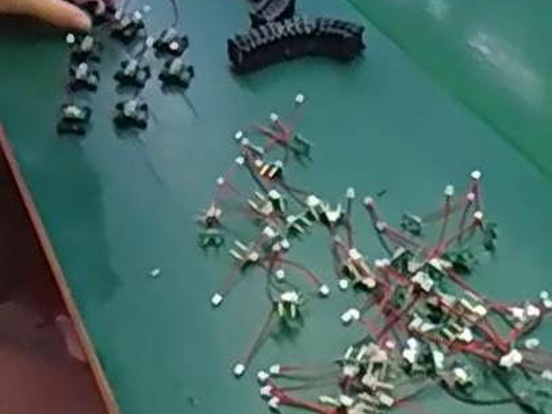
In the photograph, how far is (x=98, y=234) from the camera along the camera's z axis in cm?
54.7

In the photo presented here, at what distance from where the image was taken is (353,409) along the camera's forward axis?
438 millimetres

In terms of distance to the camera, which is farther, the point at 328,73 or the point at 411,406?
the point at 328,73

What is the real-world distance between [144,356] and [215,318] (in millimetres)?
45

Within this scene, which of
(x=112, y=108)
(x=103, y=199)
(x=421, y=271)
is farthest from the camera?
(x=112, y=108)

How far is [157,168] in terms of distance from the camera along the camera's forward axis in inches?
23.69

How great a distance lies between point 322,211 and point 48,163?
194mm

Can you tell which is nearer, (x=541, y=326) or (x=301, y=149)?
(x=541, y=326)

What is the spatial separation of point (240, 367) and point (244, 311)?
3.8 centimetres

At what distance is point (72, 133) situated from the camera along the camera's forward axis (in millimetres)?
624

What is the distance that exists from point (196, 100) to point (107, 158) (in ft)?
0.313

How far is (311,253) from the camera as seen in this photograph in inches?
20.78

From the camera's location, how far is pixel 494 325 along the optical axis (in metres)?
0.478

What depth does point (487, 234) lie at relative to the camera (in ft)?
1.725

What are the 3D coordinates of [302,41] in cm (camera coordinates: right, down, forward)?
(2.0, -12.5, 67.2)

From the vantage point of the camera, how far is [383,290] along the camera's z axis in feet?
1.636

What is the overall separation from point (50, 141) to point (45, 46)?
0.111 meters

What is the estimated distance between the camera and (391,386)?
44.8 cm

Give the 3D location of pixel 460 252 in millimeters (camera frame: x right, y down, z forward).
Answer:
(104, 26, 512)

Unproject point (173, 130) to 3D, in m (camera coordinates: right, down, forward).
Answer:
(-0.074, -0.055, 0.643)

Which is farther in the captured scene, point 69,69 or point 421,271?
point 69,69

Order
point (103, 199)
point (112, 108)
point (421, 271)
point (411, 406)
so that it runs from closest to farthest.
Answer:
point (411, 406), point (421, 271), point (103, 199), point (112, 108)

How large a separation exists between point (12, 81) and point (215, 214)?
0.228 meters
